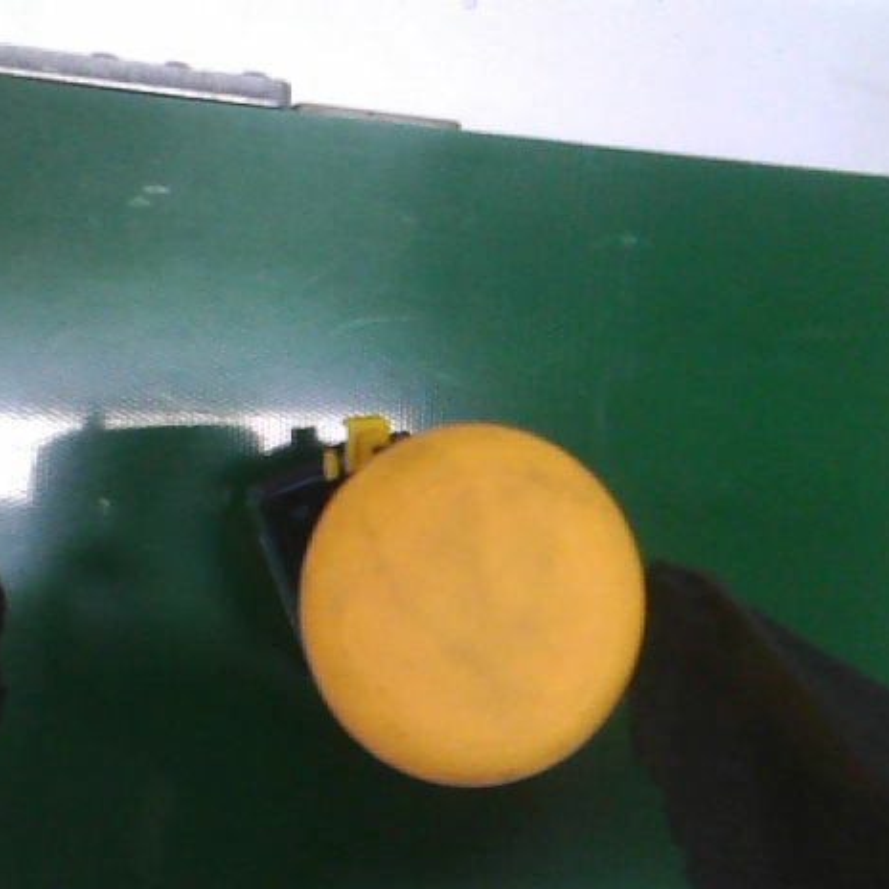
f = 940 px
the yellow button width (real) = 3.9 cm
